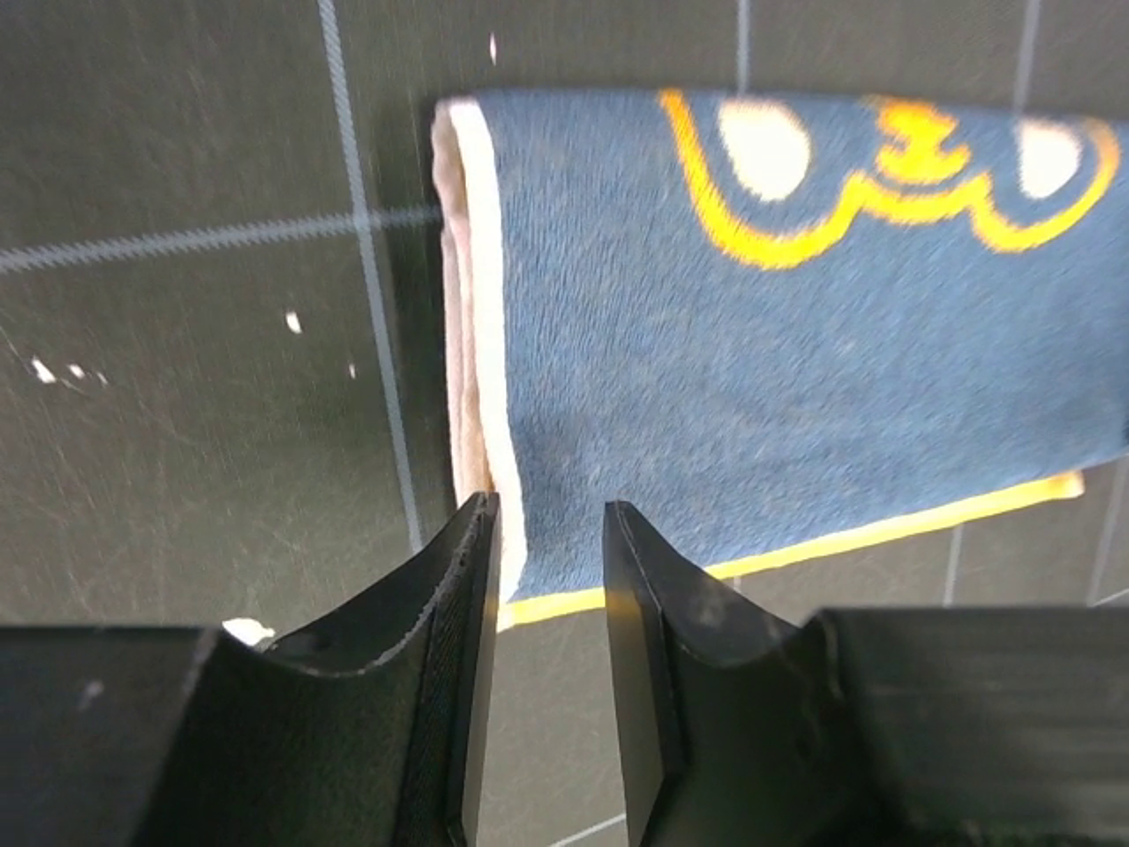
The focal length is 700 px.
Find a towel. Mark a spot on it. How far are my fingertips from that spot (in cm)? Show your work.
Where the fingertips would meet: at (550, 512), depth ≈ 14.9 cm
Towel: at (778, 322), depth ≈ 18.5 cm
Forward = object depth - fingertip depth = 18.5 - 14.9 = 3.6 cm
Right of the fingertips ≈ 6.0 cm
Down from the fingertips ≈ -4.6 cm
Straight-line distance = sqrt(forward^2 + right^2 + down^2) = sqrt(3.6^2 + 6.0^2 + (-4.6)^2) = 8.4 cm
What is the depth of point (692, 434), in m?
0.184
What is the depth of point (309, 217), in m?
0.154
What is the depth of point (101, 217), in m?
0.139
